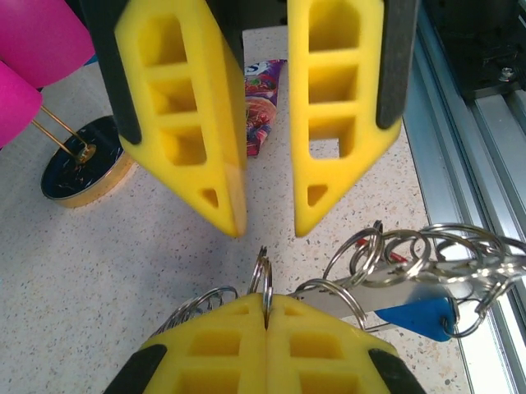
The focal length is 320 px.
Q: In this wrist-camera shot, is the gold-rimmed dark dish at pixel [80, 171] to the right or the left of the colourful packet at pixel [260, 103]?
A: left
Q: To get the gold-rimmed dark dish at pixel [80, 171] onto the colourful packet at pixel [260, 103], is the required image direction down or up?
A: up
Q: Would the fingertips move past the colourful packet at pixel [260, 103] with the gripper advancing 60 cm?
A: yes
